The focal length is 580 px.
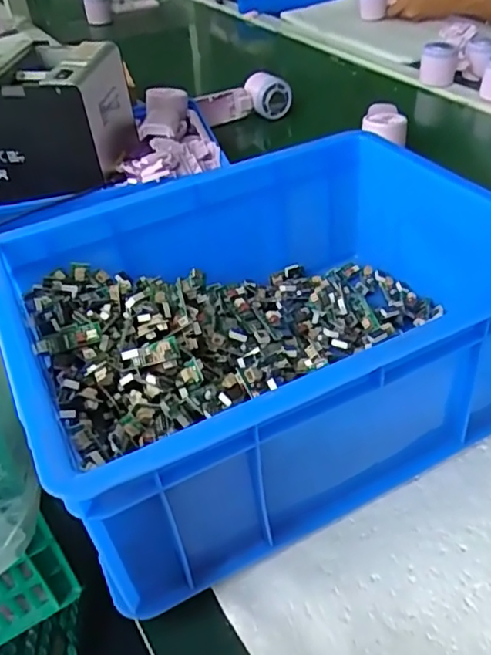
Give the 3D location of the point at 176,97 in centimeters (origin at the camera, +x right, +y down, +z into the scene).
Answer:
(-8.7, -29.3, 75.9)

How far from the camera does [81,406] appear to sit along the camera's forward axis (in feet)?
1.065

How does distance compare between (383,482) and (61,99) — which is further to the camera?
(61,99)

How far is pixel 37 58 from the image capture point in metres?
0.656

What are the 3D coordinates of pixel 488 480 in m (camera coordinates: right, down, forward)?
(0.159, 0.100, 0.375)

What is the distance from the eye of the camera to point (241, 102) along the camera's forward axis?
2.795 feet

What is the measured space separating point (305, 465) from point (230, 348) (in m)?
0.112

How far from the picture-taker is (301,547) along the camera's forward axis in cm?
35.3

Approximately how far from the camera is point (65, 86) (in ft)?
1.913

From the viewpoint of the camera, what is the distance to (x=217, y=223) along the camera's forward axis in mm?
501

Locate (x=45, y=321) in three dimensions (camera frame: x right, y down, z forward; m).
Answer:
(-0.132, -0.004, 0.395)

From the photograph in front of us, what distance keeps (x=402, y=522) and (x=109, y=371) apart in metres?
0.201

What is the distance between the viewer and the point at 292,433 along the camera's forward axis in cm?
29.8

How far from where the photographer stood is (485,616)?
12.32 inches

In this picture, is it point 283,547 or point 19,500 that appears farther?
point 19,500

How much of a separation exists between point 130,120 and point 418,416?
1.742 ft

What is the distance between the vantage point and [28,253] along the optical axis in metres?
0.435

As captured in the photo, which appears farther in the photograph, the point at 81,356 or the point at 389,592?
the point at 81,356

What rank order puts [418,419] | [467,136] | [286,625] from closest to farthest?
1. [286,625]
2. [418,419]
3. [467,136]

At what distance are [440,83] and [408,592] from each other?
846 millimetres

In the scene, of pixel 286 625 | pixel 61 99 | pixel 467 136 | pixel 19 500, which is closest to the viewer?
pixel 286 625

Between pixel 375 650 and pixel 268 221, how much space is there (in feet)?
1.140

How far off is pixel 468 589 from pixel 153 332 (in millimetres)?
243
